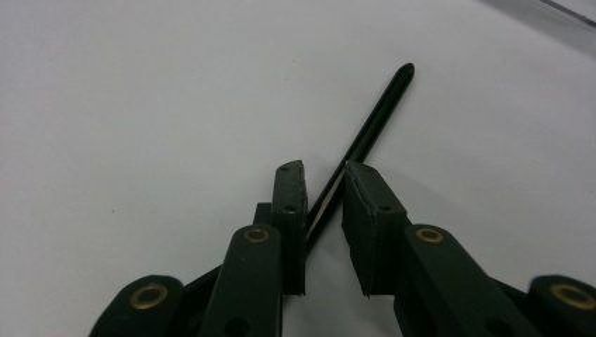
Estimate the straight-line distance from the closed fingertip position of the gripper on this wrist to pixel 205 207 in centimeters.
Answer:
4.3

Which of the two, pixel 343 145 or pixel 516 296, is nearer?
pixel 516 296

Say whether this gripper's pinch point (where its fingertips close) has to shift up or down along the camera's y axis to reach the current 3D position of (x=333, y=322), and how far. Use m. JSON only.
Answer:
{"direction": "down", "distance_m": 0.044}

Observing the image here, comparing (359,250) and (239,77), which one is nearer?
(359,250)

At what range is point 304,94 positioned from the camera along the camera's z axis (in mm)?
127

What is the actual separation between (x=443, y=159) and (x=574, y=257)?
5.2 cm

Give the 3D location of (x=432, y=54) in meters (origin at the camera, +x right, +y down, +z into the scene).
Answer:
(0.059, -0.050, 0.132)

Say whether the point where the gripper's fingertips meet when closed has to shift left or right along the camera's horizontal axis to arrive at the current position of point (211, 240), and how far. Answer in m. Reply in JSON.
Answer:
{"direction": "left", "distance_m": 0.039}

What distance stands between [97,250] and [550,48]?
0.199 m

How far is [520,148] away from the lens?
116mm

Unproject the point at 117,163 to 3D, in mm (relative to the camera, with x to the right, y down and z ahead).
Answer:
(-71, -2, 120)

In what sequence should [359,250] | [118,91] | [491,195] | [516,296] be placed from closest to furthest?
[516,296] → [359,250] → [491,195] → [118,91]

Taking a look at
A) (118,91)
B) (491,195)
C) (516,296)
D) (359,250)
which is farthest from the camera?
(118,91)

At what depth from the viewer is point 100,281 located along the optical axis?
10.5 cm

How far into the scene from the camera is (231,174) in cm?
11.7

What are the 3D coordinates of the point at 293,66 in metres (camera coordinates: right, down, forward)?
(-0.002, -0.044, 0.132)

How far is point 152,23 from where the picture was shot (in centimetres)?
14.3

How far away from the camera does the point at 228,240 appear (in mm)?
109

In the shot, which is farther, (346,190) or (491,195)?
(491,195)

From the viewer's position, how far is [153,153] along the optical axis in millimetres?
121

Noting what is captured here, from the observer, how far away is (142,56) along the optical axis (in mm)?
137

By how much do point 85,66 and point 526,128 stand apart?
0.618ft

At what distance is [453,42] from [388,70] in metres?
0.033

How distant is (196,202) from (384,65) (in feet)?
0.315

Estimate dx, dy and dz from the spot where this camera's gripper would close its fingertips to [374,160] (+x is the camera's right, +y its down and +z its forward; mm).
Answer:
(21, -9, 4)

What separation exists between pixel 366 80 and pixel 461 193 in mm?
58

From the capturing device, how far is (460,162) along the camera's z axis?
115 millimetres
